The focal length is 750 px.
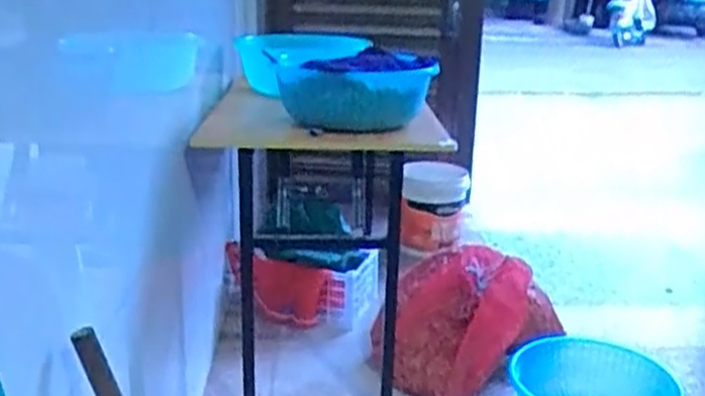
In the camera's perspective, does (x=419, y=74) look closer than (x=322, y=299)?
Yes

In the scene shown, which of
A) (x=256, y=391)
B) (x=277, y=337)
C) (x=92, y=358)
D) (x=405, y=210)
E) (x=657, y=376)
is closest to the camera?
(x=92, y=358)

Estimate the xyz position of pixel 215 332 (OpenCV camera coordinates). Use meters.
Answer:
(-0.446, 0.440, 2.455)

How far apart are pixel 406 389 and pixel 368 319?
403 millimetres

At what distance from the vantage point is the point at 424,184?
273.7 centimetres

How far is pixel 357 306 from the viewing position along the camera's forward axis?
2.485 metres

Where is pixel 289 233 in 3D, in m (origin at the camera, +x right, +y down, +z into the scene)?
(-0.150, 0.085, 1.787)

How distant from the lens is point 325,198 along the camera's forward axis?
200.3 cm

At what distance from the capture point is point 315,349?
2.213 metres

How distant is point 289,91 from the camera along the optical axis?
65.10 inches

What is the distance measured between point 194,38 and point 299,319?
37.79 inches

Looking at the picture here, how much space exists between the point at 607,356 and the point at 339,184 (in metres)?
0.827

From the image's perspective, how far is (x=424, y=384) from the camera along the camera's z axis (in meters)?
2.040

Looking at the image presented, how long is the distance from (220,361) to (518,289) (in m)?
0.870

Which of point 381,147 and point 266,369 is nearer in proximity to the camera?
point 381,147

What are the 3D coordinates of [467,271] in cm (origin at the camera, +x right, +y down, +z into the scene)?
(32.9, 21.0, 216.2)

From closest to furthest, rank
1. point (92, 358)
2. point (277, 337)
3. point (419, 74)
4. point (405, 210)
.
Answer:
point (92, 358) < point (419, 74) < point (277, 337) < point (405, 210)

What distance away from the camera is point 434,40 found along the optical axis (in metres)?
2.648

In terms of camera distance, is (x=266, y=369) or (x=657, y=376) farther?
(x=266, y=369)

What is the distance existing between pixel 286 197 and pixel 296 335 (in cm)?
69.0

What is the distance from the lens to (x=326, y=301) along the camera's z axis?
243.3cm

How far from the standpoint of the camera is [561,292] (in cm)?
262.4

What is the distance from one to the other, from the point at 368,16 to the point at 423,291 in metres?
0.849
